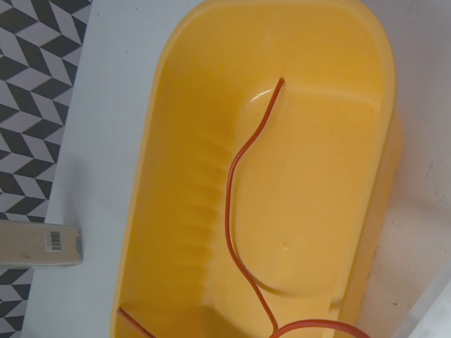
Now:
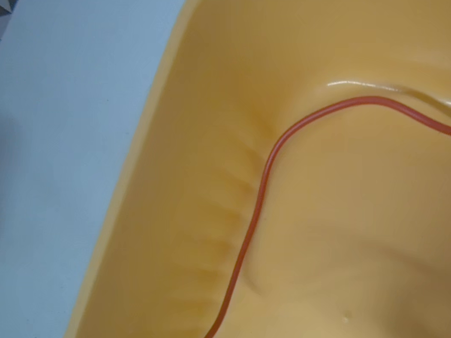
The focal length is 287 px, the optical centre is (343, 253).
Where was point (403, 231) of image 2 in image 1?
[317, 194]
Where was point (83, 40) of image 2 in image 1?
[120, 102]
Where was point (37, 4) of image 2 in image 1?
[89, 82]
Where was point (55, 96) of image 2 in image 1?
[108, 144]
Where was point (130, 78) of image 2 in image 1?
hidden
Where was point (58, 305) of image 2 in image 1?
hidden
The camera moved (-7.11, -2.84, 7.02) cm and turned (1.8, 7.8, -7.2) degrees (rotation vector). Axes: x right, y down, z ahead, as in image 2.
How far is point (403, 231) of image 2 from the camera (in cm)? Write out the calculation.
In image 1: (317, 194)
Lens distortion: small
Without the rotation = (317, 194) rotated by (-1.8, -7.8, 7.2) degrees = (284, 197)
Disparity in x = 284 - 403 = -119 px
Pixels from centre = 284 - 343 = -59 px
Depth = (focal length * move right - pixels from centre * move ahead) / disparity = (287 * (-7.11) - (-59) * 7.02) / (-119) = (-2040.57 - (-414.18)) / (-119) = -1626.39 / (-119) = 13.7 cm
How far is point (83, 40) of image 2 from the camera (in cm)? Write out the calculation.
In image 1: (120, 102)
Lens distortion: small, but non-square pixels can throw off triangulation
Depth by eye ≈ 22.3 cm
